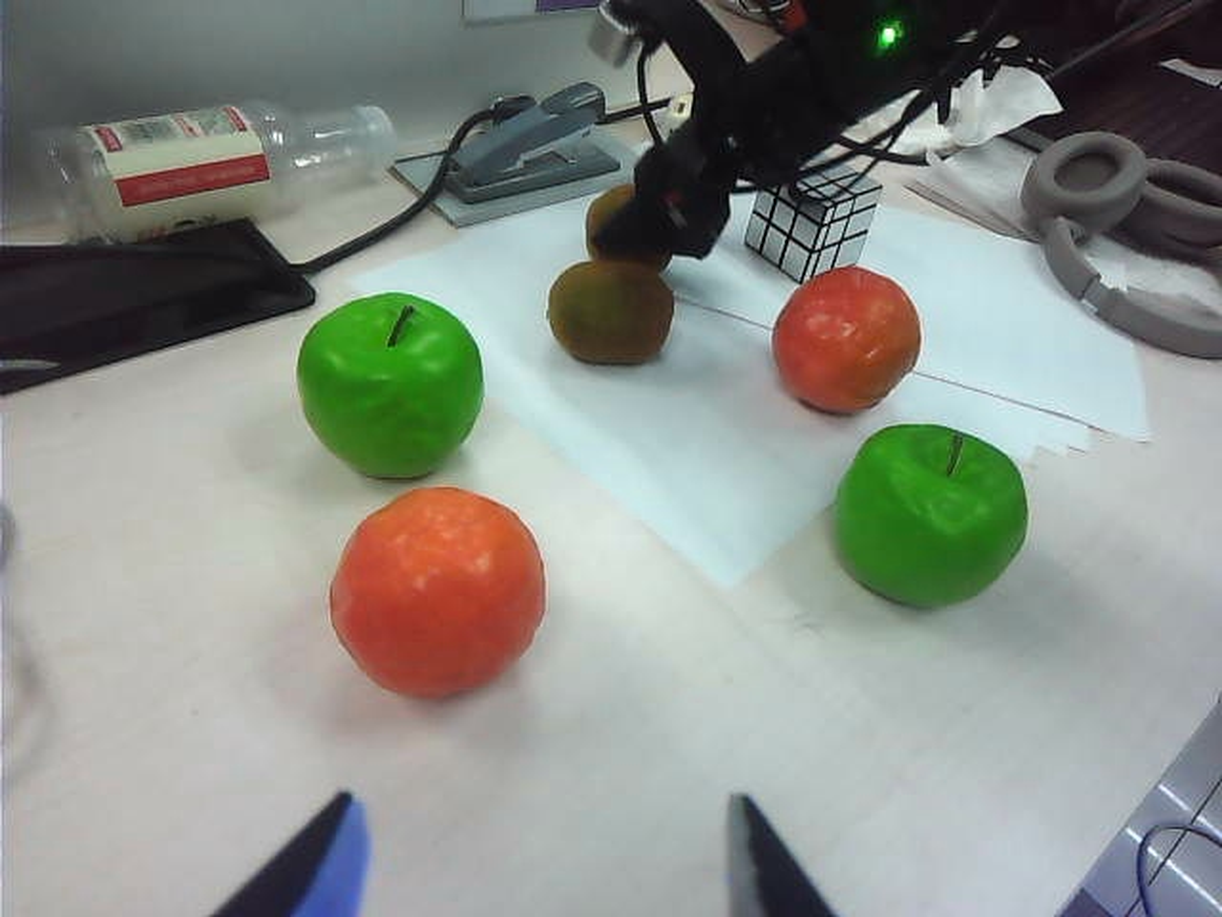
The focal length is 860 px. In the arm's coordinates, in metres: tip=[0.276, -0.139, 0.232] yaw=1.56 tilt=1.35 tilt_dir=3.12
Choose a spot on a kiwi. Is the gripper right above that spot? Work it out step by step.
Kiwi: at (608, 306)
Spot straight below the gripper: below the image
Error right in the image ~ 0.005 m
Error up in the image ~ 0.355 m
Image right, in the arm's axes = (cos(yaw), sin(yaw)) = (cos(1.56), sin(1.56)) = (0.011, 1.000)
Image up, in the arm's axes = (-sin(yaw), cos(yaw)) = (-1.000, 0.011)
Move = error right * image right + error up * image up = 0.005 * (0.011, 1.000) + 0.355 * (-1.000, 0.011) = (-0.355, 0.009) m
Goal = tip + move = (0.276, -0.139) + (-0.355, 0.009) = (-0.079, -0.130) m
Distance to move = sqrt((-0.355)**2 + 0.009**2) = 0.355 m
Lined up (within 0.02 m)? 0.355 >= 0.02, so no
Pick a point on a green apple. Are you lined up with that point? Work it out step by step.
Green apple: at (388, 367)
Spot straight below the gripper: below the image
Error right in the image ~ -0.086 m
Error up in the image ~ 0.251 m
Image right, in the arm's axes = (cos(yaw), sin(yaw)) = (cos(1.56), sin(1.56)) = (0.011, 1.000)
Image up, in the arm's axes = (-sin(yaw), cos(yaw)) = (-1.000, 0.011)
Move = error right * image right + error up * image up = -0.086 * (0.011, 1.000) + 0.251 * (-1.000, 0.011) = (-0.252, -0.083) m
Goal = tip + move = (0.276, -0.139) + (-0.252, -0.083) = (0.024, -0.222) m
Distance to move = sqrt((-0.252)**2 + (-0.083)**2) = 0.265 m
Lined up (within 0.02 m)? 0.265 >= 0.02, so no
